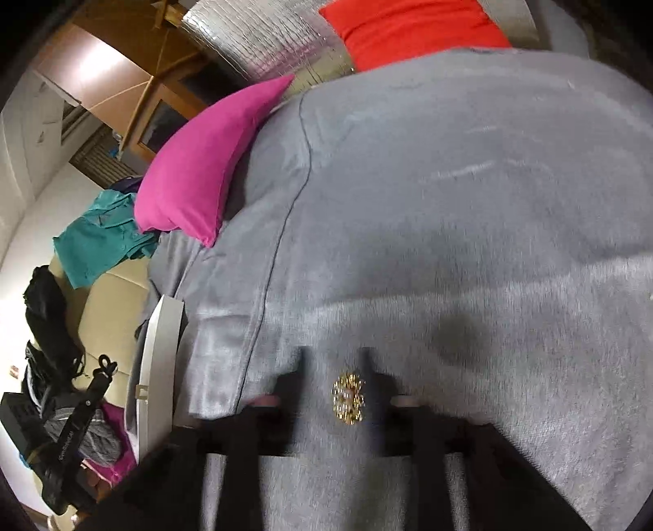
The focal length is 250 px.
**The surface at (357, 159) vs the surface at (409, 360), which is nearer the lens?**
surface at (409, 360)

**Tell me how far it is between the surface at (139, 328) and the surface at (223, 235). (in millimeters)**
409

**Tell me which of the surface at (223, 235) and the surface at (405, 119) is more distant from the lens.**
surface at (223, 235)

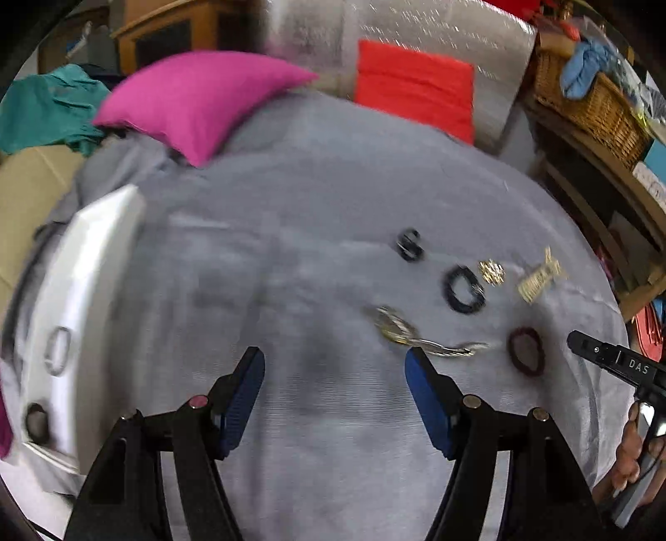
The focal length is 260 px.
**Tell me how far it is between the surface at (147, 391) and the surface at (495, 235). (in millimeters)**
469

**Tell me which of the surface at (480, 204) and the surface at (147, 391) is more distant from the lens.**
surface at (480, 204)

